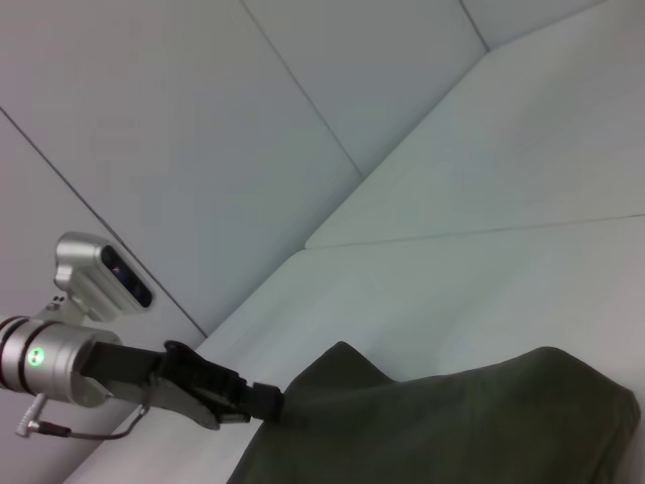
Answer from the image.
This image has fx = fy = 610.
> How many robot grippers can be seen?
Just one.
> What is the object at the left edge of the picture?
It is a robot arm with a black gripper.
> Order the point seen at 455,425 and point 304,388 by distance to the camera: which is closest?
point seen at 455,425
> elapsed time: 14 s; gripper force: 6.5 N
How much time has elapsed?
14 seconds have elapsed.
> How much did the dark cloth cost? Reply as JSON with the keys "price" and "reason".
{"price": null, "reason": "The photo doesn't show what the cloth cost."}
